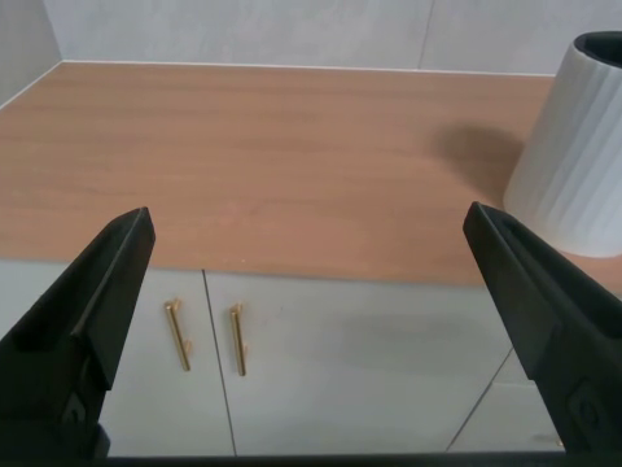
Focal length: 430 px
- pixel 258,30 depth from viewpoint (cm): 85.2
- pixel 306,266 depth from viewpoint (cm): 44.0
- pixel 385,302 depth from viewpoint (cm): 49.2
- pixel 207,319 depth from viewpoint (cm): 52.3
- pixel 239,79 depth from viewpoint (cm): 83.9
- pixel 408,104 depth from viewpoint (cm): 77.7
